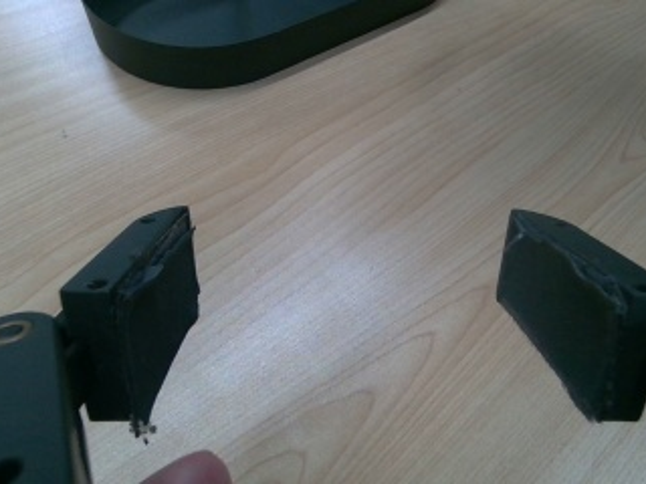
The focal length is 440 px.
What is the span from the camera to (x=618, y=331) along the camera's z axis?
2.88 inches

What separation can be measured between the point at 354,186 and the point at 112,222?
125 millimetres

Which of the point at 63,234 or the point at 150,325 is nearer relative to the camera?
the point at 150,325

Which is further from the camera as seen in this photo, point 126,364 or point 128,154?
point 128,154

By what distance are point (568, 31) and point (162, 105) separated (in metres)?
0.312

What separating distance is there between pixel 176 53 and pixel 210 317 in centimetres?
15.6

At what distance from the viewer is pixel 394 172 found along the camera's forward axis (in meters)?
0.248

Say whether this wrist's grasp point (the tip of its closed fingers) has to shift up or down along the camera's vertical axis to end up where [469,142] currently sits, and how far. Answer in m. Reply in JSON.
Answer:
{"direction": "up", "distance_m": 0.056}

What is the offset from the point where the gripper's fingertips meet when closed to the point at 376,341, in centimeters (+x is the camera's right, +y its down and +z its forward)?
(1.9, 4.9, 8.7)

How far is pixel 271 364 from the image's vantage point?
0.608ft

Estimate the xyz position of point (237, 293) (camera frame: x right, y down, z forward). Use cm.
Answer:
(-3.9, 2.4, 20.1)

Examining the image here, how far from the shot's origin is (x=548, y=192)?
9.89 inches

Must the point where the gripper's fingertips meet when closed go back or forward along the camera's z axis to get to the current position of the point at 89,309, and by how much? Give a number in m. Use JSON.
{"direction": "back", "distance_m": 0.037}

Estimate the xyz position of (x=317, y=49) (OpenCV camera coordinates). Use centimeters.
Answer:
(-0.3, -12.9, 29.3)

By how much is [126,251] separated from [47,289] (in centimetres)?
14.1

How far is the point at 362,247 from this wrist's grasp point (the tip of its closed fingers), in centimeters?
11.4

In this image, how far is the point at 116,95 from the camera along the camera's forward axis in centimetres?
26.0

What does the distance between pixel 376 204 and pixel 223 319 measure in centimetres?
10.0

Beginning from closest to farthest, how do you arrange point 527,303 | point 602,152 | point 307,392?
point 527,303 → point 307,392 → point 602,152

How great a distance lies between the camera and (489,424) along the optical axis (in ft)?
0.592

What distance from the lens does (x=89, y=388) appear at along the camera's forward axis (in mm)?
75

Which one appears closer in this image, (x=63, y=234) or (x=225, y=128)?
(x=63, y=234)

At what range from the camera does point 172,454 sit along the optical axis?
164 mm

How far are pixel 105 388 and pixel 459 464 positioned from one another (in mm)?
147

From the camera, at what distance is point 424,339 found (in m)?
0.197

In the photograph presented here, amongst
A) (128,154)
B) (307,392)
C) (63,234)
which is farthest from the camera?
(128,154)

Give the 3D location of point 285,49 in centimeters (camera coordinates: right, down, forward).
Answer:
(-2.3, -12.1, 27.4)
